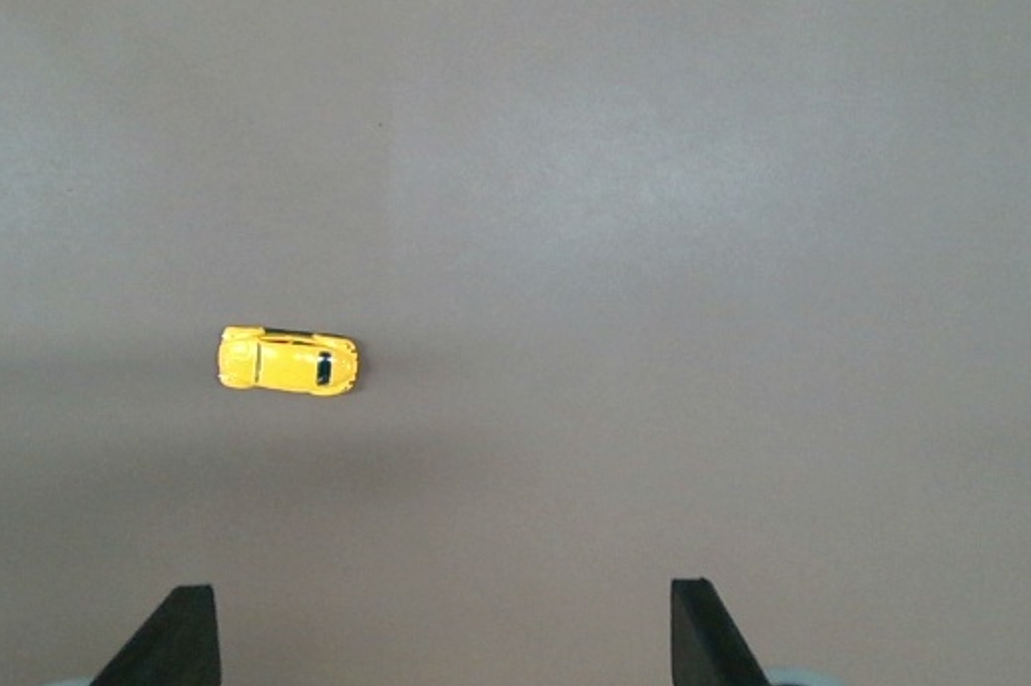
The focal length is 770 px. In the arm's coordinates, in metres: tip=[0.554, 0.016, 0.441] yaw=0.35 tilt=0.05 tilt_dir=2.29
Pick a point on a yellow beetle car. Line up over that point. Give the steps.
Yellow beetle car: pixel (286, 359)
Spot straight below the gripper: (488, 350)
Offset right in the picture ≈ -0.149 m
Offset up in the picture ≈ -0.002 m
Picture right, in the arm's axes = (cos(yaw), sin(yaw)) = (cos(0.35), sin(0.35)) = (0.939, 0.343)
Picture up, in the arm's axes = (-sin(yaw), cos(yaw)) = (-0.343, 0.939)
Move = offset right · picture right + offset up · picture up = -0.149 · (0.939, 0.343) + (-0.002) · (-0.343, 0.939) = (-0.139, -0.053) m
New position = tip + move = (0.554, 0.016) + (-0.139, -0.053) = (0.415, -0.037) m
Length of the move = √((-0.139)² + (-0.053)²) = 0.149 m
Lined up before moving (within 0.02 m)? 0.149 ≥ 0.02, so no
